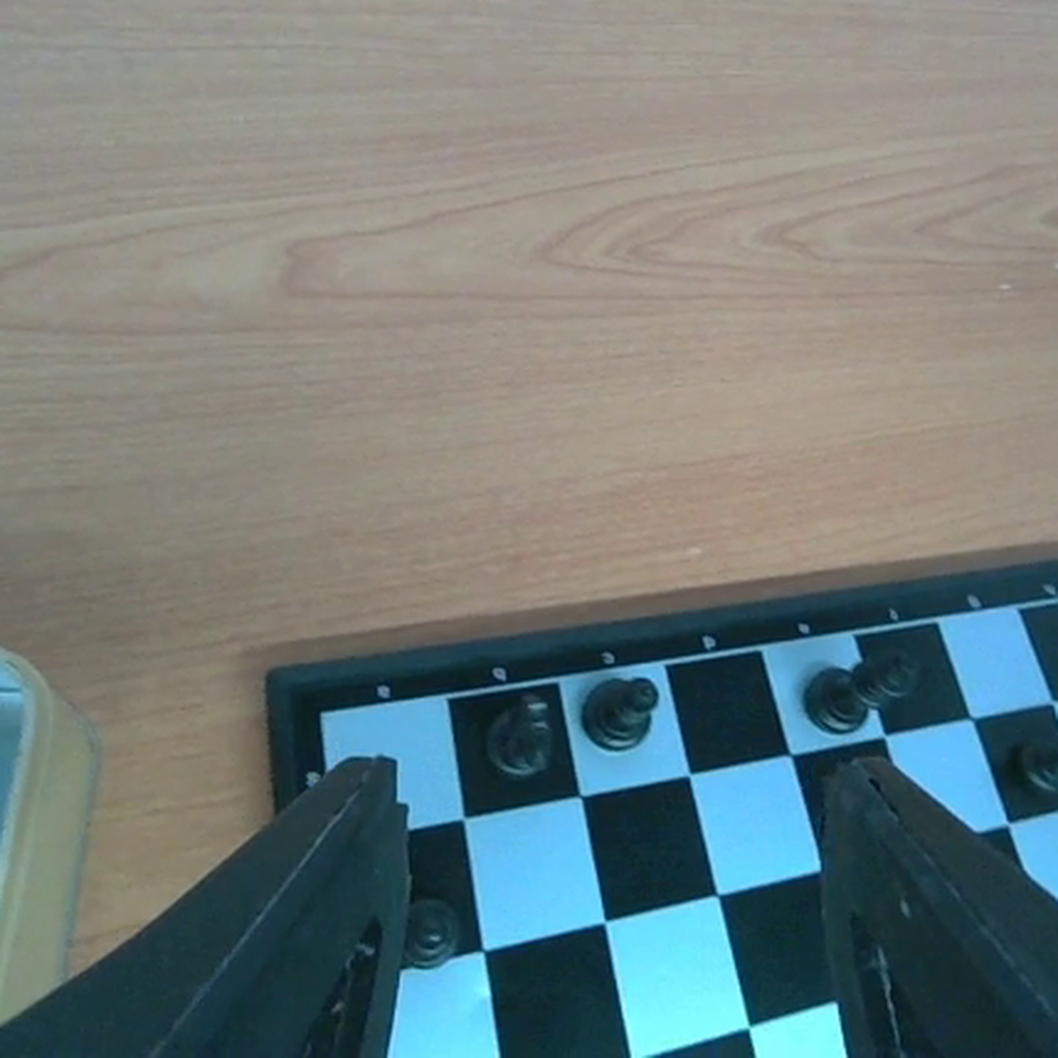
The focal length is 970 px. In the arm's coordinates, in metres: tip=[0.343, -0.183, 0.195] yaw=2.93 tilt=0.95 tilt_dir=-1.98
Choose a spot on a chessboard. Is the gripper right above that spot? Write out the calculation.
Chessboard: at (607, 785)
Going straight down, the gripper lands at: (446, 918)
Error right in the picture ≈ 0.041 m
Error up in the picture ≈ 0.033 m
Picture right, in the arm's axes = (cos(yaw), sin(yaw)) = (cos(2.93), sin(2.93)) = (-0.978, 0.210)
Picture up, in the arm's axes = (-sin(yaw), cos(yaw)) = (-0.210, -0.978)
Move = error right · picture right + error up · picture up = 0.041 · (-0.978, 0.210) + 0.033 · (-0.210, -0.978) = (-0.047, -0.024) m
New position = tip + move = (0.343, -0.183) + (-0.047, -0.024) = (0.296, -0.207) m
Distance to move = √((-0.047)² + (-0.024)²) = 0.053 m
Lined up (within 0.02 m)? 0.053 ≥ 0.02, so no
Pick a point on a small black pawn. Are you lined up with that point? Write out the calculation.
Small black pawn: at (620, 711)
Going straight down, the gripper lands at: (446, 918)
Error right in the picture ≈ 0.042 m
Error up in the picture ≈ 0.052 m
Picture right, in the arm's axes = (cos(yaw), sin(yaw)) = (cos(2.93), sin(2.93)) = (-0.978, 0.210)
Picture up, in the arm's axes = (-sin(yaw), cos(yaw)) = (-0.210, -0.978)
Move = error right · picture right + error up · picture up = 0.042 · (-0.978, 0.210) + 0.052 · (-0.210, -0.978) = (-0.052, -0.042) m
New position = tip + move = (0.343, -0.183) + (-0.052, -0.042) = (0.291, -0.225) m
Distance to move = √((-0.052)² + (-0.042)²) = 0.067 m
Lined up (within 0.02 m)? 0.067 ≥ 0.02, so no
